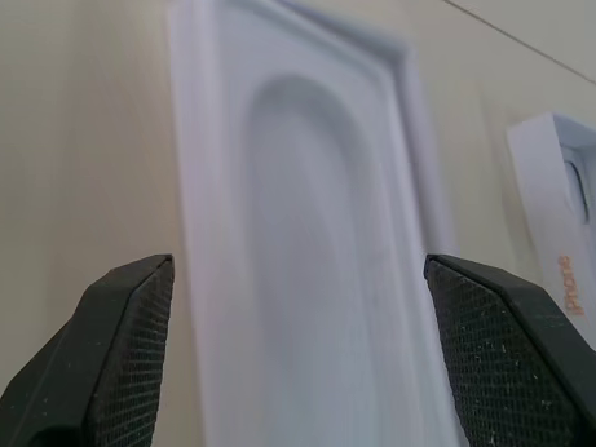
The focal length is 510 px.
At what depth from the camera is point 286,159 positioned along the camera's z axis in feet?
0.574

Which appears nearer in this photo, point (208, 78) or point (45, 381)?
point (45, 381)

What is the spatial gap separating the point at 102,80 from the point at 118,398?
103 millimetres

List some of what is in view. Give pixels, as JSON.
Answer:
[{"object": "white lid", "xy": [585, 239]}]

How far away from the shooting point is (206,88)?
0.151 m

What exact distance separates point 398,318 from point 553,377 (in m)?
0.131

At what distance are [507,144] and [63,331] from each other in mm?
290

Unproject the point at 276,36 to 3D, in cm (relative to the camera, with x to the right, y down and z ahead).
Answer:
(-0.8, -6.8, 18.6)

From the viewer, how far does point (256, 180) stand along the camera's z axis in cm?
16.2

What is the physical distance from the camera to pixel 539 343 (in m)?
0.068

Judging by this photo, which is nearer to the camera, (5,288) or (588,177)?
(5,288)

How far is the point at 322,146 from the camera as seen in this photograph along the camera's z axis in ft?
0.624

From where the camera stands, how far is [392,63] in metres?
0.239

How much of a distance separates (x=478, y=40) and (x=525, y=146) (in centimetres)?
7.2

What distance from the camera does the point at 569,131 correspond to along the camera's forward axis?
13.06 inches

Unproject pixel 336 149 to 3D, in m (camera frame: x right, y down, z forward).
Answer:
(0.014, -0.028, 0.195)

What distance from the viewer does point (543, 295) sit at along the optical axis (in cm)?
7.9

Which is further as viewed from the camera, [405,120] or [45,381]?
[405,120]
